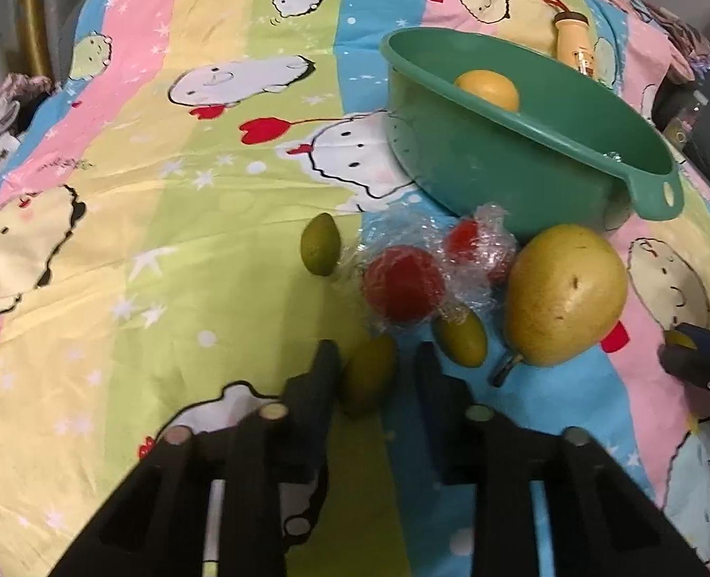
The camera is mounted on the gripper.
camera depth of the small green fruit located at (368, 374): 11 centimeters
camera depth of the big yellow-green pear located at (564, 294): 10 centimeters
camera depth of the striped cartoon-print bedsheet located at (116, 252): 15 centimeters
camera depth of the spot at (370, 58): 34 centimeters
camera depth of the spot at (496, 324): 14 centimeters
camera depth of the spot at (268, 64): 31 centimeters
